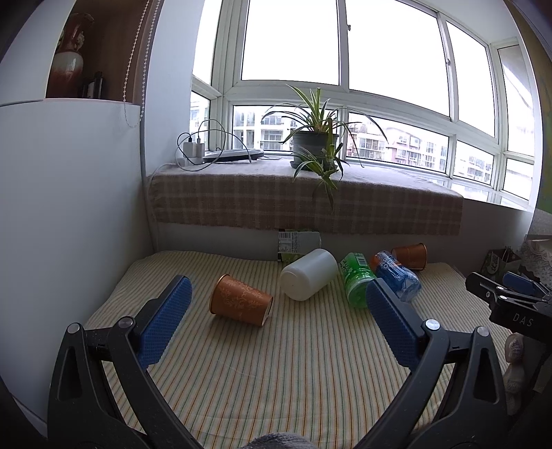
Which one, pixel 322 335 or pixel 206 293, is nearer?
pixel 322 335

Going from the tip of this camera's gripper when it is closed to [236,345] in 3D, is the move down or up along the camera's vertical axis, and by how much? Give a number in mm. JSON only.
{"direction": "down", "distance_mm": 149}

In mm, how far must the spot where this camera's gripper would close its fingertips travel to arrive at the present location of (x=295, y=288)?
244

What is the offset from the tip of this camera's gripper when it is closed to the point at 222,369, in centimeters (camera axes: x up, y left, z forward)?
(-16.4, 7.1, 9.6)

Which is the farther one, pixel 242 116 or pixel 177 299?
pixel 242 116

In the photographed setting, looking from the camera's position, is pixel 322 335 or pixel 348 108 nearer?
pixel 322 335

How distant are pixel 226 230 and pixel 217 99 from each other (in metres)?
0.947

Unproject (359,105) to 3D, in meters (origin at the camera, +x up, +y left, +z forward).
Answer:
(0.717, -0.525, 1.116)

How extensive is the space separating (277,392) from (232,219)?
40.9cm

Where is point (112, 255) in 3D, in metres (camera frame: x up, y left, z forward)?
(-0.083, 0.383, 0.388)

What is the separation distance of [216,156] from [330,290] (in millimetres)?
602

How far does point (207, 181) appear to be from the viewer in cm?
49.9

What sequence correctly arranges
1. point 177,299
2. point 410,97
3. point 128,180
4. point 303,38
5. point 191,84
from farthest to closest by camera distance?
point 410,97
point 303,38
point 191,84
point 128,180
point 177,299

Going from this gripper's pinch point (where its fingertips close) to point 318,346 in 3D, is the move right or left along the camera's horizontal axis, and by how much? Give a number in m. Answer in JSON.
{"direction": "right", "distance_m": 0.064}

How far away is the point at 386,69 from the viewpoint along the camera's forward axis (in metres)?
1.045

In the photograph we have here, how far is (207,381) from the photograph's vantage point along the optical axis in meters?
0.205

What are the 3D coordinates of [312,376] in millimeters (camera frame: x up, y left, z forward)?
(-206, -49, 222)

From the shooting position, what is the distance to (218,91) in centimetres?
101.2

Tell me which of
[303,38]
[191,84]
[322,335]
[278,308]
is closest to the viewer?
[322,335]

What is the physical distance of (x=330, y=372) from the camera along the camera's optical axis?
22.8 centimetres

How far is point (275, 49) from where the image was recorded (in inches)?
39.94

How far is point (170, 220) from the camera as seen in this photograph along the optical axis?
0.539 metres

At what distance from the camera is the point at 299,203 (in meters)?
0.506

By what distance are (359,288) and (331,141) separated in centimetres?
33.6

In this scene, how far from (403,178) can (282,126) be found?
0.850m

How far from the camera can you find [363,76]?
107.5 centimetres

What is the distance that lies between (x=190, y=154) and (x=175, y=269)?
1.385 ft
